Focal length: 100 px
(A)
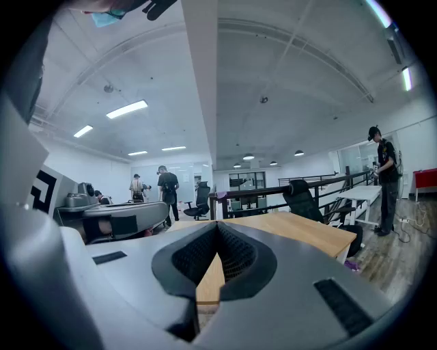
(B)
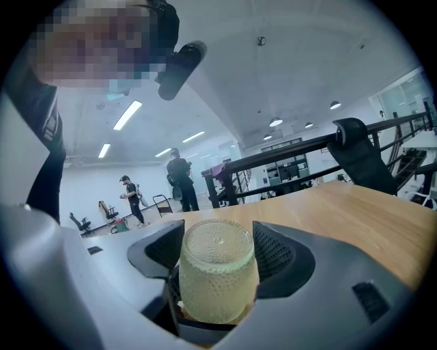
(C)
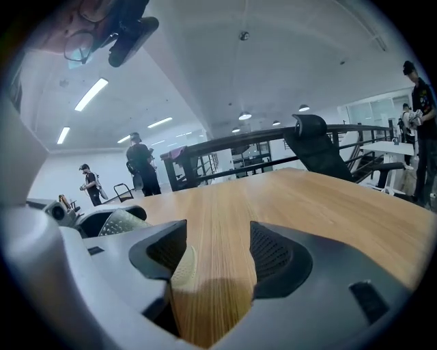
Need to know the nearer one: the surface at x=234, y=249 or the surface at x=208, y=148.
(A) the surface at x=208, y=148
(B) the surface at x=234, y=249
B
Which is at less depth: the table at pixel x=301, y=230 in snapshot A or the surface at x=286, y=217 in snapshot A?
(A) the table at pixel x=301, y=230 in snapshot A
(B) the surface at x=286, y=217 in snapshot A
A
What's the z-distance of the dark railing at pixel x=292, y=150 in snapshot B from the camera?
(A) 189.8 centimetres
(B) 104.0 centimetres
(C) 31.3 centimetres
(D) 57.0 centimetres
D
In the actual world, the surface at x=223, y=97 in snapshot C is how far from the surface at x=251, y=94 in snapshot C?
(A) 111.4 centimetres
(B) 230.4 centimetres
A
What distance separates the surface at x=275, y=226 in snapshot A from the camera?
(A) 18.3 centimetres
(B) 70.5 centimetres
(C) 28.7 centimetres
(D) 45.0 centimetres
B
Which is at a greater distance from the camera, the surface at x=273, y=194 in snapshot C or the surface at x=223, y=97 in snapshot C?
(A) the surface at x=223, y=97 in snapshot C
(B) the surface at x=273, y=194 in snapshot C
A
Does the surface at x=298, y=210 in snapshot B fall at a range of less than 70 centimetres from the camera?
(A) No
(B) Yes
B
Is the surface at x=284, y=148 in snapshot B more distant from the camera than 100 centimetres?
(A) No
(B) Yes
A
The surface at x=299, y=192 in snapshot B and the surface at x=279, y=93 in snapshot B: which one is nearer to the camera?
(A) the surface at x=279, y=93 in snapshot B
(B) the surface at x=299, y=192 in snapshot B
B
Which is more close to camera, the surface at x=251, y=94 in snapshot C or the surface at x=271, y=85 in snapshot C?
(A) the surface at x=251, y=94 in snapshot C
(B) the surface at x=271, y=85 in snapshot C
B
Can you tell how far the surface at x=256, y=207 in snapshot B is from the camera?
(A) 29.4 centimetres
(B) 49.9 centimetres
B
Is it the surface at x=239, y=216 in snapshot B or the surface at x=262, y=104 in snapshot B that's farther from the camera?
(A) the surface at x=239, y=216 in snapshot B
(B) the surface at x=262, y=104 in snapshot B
B
